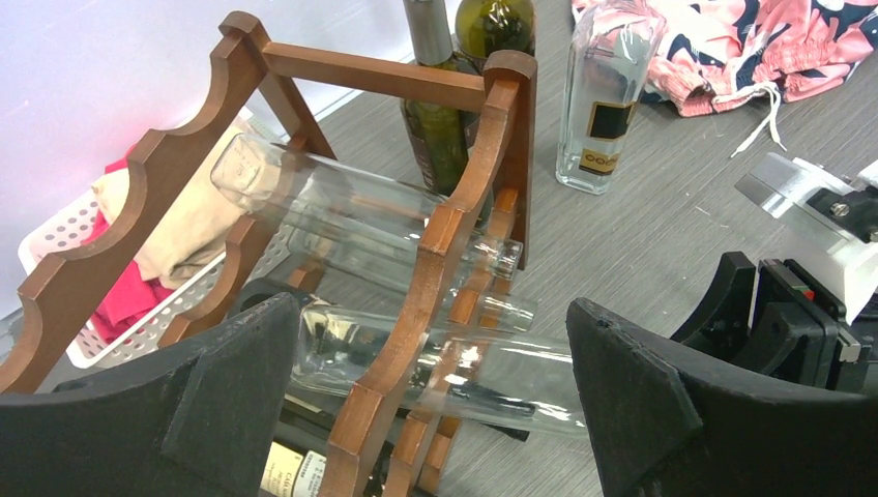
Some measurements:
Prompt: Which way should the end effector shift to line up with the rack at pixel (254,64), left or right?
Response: Left, that's it.

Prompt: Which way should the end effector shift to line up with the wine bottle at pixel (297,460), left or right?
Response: Left, that's it.

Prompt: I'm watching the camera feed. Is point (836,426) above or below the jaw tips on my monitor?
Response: Point (836,426) appears below the jaw tips in the photo.

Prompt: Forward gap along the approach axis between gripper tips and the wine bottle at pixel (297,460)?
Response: I'd say 1.7 cm.

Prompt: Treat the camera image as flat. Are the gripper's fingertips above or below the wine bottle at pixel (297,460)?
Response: The gripper's fingertips appear above the wine bottle at pixel (297,460) in the camera image.

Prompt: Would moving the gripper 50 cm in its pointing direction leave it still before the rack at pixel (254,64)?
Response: No

